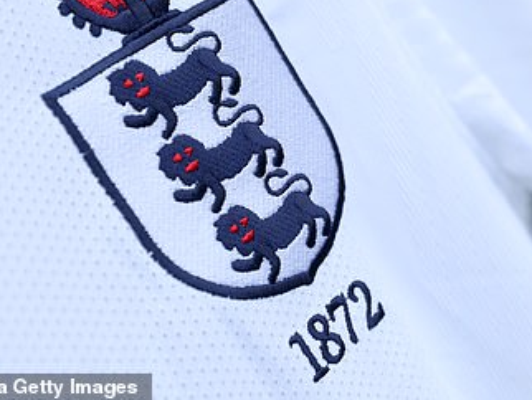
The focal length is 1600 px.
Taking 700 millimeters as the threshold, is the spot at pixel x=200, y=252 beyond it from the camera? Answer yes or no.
No.
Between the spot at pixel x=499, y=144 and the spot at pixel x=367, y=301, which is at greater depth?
The spot at pixel x=499, y=144.
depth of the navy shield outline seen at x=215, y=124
About 375 millimeters.
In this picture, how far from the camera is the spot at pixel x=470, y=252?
About 407 millimeters.
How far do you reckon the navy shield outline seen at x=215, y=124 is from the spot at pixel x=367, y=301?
About 55 millimeters.
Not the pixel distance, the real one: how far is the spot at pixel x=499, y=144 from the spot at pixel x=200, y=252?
About 118 millimeters.
